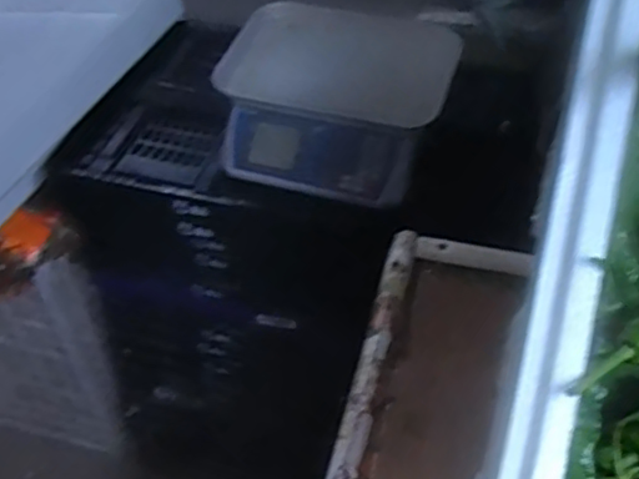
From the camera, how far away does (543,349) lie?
0.373 metres

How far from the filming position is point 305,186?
0.895 m

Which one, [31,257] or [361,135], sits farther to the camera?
[31,257]

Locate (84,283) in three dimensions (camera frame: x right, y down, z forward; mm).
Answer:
(-382, 72, 1194)

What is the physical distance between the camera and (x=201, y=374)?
3.950 ft

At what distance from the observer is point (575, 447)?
406mm

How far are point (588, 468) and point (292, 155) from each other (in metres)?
0.571

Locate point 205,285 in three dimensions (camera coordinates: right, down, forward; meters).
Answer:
(-0.161, 0.064, 1.033)

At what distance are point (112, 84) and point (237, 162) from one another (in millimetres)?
277

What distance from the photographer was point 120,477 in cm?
143.4

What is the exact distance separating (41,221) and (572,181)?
0.859 metres

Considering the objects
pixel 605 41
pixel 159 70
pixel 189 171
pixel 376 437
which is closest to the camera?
pixel 605 41

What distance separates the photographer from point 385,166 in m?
0.874

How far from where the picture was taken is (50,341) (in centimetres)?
124.8

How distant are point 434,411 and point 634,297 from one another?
31.1 centimetres

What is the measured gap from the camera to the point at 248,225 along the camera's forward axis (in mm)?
971

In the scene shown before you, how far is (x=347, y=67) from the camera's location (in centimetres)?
93.3

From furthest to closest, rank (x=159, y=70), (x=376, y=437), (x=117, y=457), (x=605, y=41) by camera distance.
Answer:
(x=117, y=457)
(x=159, y=70)
(x=376, y=437)
(x=605, y=41)

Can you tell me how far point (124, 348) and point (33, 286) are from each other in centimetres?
17.7

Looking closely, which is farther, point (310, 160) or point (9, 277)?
point (9, 277)

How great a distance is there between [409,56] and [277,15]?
0.194m

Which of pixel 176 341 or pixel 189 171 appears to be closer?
pixel 189 171

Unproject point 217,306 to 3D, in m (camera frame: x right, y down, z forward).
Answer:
(-0.147, 0.097, 1.058)
